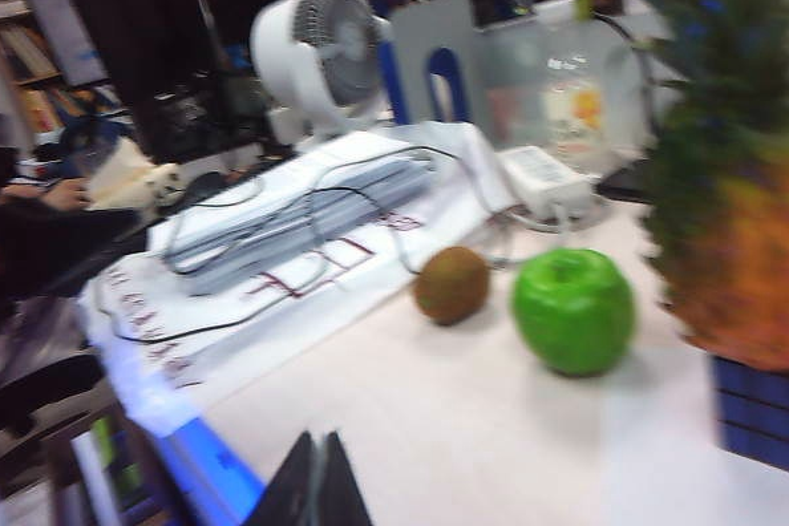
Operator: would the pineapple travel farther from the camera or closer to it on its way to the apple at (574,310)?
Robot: farther
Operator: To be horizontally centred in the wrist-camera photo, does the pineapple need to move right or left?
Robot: left
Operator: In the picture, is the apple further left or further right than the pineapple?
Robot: left
